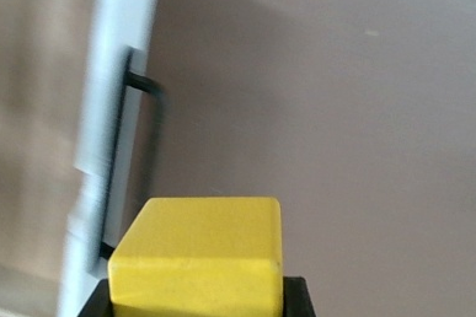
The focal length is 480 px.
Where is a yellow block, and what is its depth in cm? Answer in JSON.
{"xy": [196, 266], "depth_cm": 13.8}
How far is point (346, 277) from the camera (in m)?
0.55
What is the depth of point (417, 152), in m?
0.49
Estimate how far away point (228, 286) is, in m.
0.14
